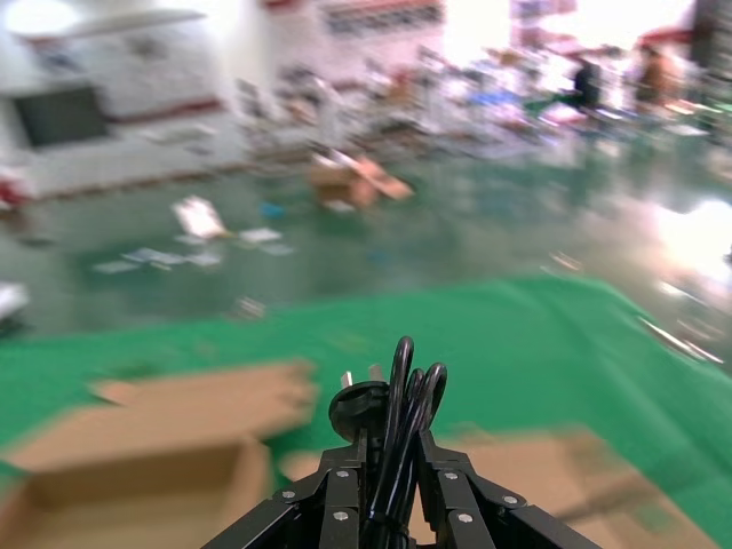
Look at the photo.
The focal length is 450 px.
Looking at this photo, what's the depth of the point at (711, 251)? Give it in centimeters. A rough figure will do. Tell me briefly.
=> Seen from the camera, the point at (711, 251) lies at a depth of 256cm.
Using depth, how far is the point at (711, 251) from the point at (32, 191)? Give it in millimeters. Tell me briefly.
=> The vector from the point at (711, 251) to the point at (32, 191) has a length of 6950mm.
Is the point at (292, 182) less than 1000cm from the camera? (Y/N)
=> Y.
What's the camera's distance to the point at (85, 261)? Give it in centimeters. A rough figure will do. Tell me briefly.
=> Along the camera's viewing axis, the point at (85, 261) is 381cm out.
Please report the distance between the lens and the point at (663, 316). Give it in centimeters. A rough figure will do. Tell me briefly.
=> The distance between the lens and the point at (663, 316) is 202cm.
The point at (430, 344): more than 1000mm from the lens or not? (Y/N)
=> N.
